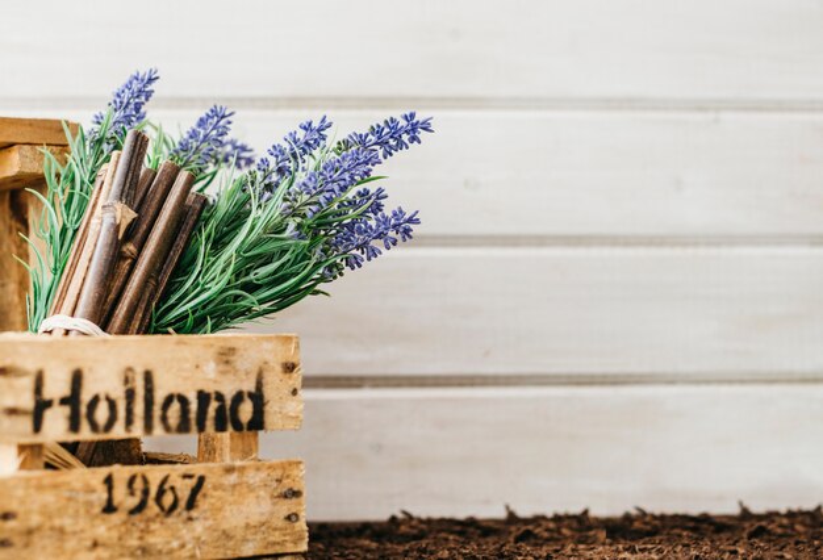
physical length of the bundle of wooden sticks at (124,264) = 21.8cm
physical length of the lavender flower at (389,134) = 6.5cm
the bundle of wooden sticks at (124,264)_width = 6.7cm
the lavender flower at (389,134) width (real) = 2.4cm
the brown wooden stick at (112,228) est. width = 1.5cm
